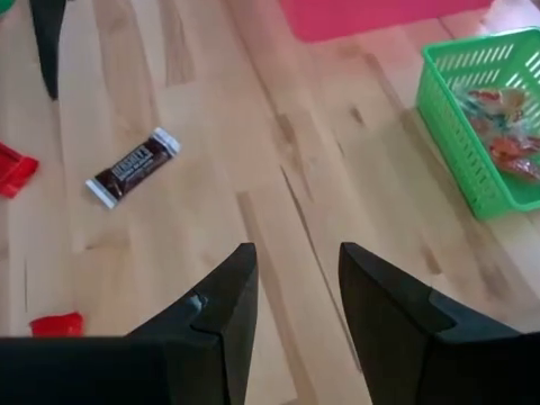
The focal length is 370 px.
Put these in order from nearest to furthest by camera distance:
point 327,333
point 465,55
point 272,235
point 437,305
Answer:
point 437,305 → point 327,333 → point 272,235 → point 465,55

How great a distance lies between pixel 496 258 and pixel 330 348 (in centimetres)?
14.7

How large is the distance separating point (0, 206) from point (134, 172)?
0.109 meters

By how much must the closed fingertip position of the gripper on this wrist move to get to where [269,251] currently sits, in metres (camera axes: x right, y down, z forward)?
(-0.012, 0.019, 0.170)

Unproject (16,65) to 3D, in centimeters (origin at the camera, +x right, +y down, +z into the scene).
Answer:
(-24.8, -13.3, 35.6)

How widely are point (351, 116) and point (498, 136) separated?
0.399ft

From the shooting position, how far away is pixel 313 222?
0.953 ft

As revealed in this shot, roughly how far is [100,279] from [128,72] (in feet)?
0.661

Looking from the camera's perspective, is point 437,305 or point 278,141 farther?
point 278,141

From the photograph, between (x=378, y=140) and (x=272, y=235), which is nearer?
(x=272, y=235)

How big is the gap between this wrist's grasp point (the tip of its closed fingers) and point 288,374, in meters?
0.166

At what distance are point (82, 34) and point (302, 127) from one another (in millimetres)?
251

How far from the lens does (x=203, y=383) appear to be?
4.9 centimetres

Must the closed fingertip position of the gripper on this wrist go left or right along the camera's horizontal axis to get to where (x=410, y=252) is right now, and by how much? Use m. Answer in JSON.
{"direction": "right", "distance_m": 0.096}

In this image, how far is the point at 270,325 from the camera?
0.843 ft

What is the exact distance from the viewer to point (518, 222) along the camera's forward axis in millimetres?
292

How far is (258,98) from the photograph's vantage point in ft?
1.121

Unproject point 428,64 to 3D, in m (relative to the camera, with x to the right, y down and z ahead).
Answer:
(0.127, -0.111, 0.292)

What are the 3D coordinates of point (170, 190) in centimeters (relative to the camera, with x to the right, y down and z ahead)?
(-8.1, -1.0, 30.1)

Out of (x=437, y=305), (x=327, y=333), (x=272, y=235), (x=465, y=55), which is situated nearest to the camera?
(x=437, y=305)

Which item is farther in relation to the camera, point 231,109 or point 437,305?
point 231,109

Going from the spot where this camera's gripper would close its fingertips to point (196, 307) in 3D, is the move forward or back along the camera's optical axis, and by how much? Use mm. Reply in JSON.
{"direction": "back", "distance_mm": 42}

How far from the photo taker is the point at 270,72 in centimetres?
35.6

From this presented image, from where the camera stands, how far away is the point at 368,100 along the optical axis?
343 millimetres

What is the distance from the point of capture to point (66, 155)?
1.029 ft

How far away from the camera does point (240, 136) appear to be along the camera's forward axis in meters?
0.324

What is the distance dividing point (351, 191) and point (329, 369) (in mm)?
136
